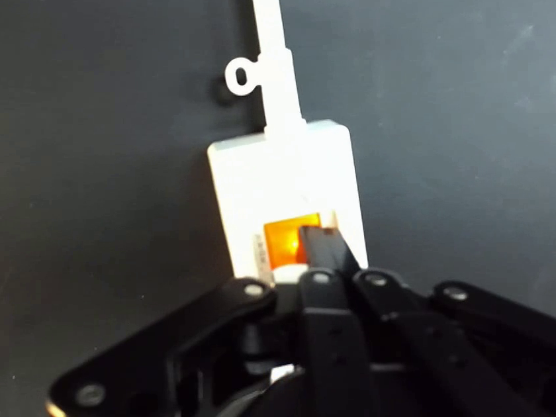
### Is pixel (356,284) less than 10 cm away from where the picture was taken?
No.

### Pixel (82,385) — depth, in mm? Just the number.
84

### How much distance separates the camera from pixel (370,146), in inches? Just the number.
8.5

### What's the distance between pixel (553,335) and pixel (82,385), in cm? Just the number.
9.7

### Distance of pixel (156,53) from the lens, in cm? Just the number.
19.3

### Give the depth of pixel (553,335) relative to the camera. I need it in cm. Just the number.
11.0

